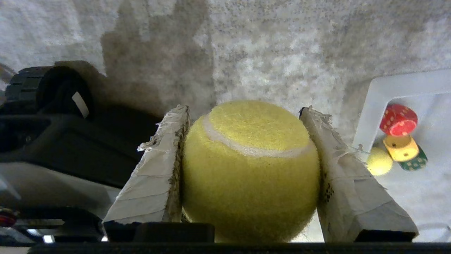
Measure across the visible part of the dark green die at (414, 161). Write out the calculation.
Physical size ≈ 5.4 cm
Edge pixels: (405, 170), (424, 153)
Size in the image = sqrt((424 - 405)^2 + (170 - 153)^2) = 25 px
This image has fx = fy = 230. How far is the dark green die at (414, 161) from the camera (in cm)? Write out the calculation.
Depth = focal length * physical size / size in the image = 230 * 5.4 / 25 = 49.7 cm
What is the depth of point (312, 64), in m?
0.412
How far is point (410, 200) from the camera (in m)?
0.698
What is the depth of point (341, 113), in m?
0.483
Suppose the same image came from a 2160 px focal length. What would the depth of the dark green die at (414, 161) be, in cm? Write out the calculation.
Depth = focal length * physical size / size in the image = 2160 * 5.4 / 25 = 466.6 cm
